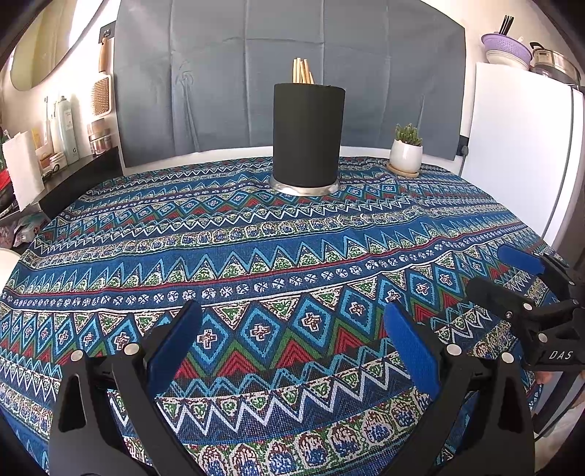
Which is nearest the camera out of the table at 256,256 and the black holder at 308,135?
Closer: the table
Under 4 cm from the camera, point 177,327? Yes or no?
No
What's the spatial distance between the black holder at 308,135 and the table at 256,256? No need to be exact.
My estimate is 18 cm.
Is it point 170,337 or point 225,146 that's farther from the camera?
It would be point 225,146.
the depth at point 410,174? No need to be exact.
The depth is 44 cm.
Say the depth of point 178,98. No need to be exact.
Looks like 44 cm.
